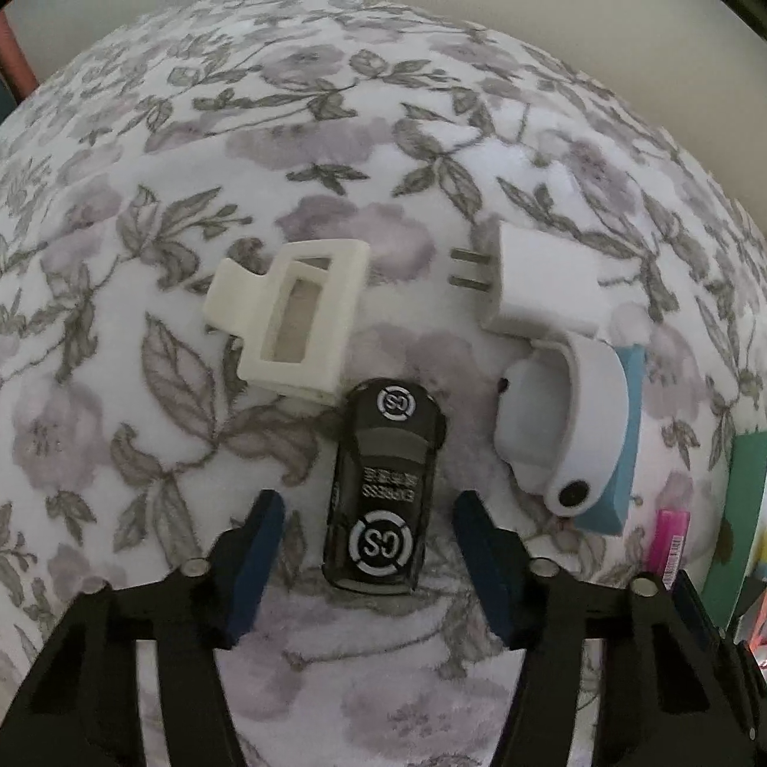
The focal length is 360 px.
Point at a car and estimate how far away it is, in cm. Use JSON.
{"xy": [381, 490], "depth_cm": 9.9}
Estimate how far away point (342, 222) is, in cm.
14.1
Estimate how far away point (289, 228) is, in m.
0.14
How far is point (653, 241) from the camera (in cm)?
14.8
